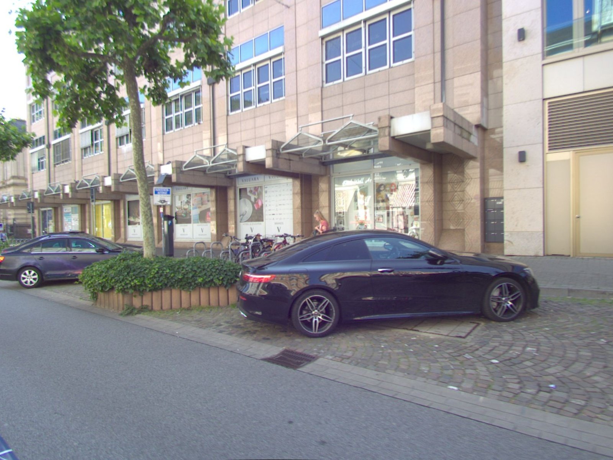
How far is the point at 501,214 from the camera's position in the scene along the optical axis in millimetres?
11959

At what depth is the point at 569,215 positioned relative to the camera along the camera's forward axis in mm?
10816

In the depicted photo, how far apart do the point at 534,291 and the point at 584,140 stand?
6843mm

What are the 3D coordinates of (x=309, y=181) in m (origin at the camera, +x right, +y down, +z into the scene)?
(0.11, -2.01, 16.33)

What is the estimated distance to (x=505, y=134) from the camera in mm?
11454

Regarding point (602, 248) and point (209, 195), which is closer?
point (602, 248)

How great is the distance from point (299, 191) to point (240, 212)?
3862mm

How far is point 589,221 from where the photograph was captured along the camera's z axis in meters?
10.6

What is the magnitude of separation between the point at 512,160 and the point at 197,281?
938cm

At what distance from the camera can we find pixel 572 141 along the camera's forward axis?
10716 millimetres

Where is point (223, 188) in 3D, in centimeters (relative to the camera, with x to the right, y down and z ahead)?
(-432, -207, 1938)

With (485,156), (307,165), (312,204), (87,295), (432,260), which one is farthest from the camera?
(312,204)

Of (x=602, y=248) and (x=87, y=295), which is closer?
(x=87, y=295)

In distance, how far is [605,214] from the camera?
10397mm

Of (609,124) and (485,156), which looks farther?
(485,156)

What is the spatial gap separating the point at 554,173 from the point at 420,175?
142 inches

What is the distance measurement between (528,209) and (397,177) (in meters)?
4.37

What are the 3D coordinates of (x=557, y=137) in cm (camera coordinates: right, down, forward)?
(678, -244, 1096)

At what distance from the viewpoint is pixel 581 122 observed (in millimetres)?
10800

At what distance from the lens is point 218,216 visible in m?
19.1

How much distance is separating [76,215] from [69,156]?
177 inches

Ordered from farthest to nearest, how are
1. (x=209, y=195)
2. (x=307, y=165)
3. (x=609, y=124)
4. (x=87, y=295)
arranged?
1. (x=209, y=195)
2. (x=307, y=165)
3. (x=609, y=124)
4. (x=87, y=295)

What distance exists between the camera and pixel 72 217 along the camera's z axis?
29.9 metres
